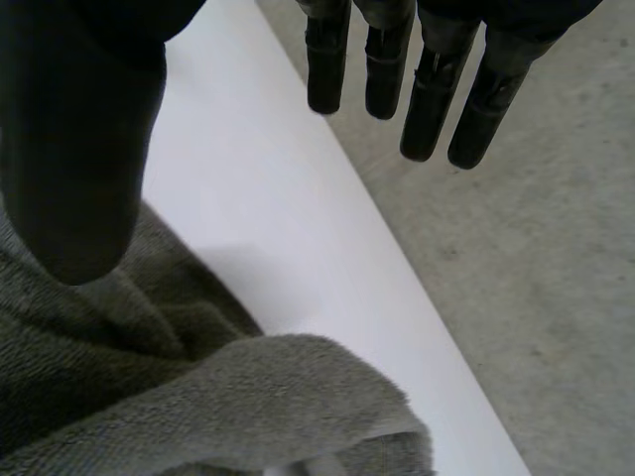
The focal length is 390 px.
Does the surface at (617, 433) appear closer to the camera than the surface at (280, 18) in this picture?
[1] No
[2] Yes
2
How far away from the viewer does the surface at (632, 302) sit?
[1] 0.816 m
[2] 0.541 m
2
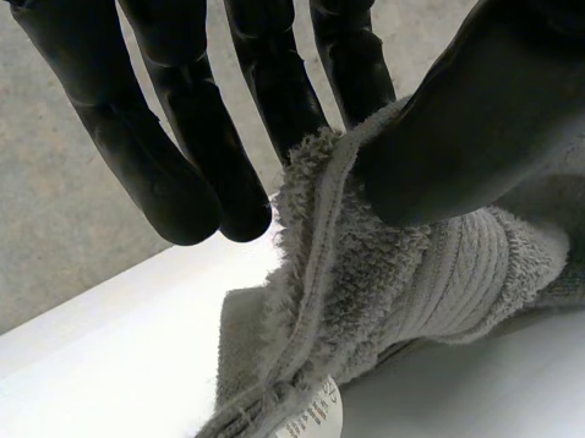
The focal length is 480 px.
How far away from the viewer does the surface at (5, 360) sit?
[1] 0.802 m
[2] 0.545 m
2
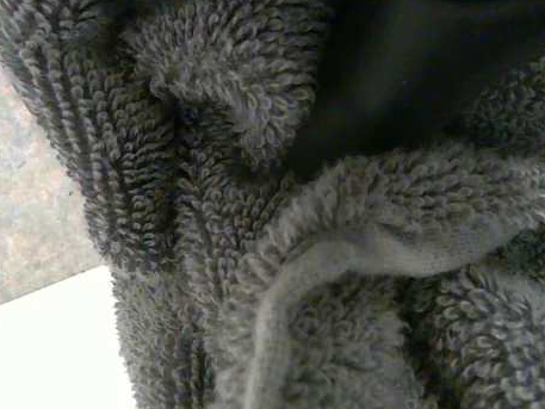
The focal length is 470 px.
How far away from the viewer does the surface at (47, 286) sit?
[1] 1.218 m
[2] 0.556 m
2
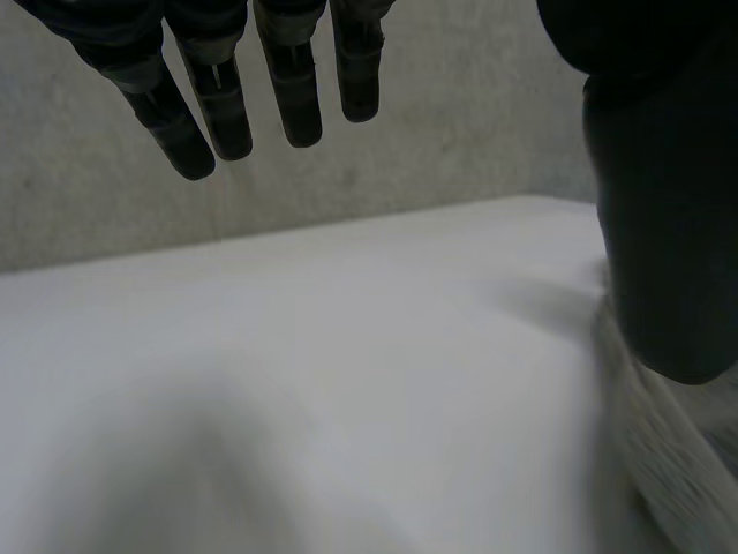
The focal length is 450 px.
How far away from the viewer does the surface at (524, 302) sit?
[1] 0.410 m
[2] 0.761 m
1
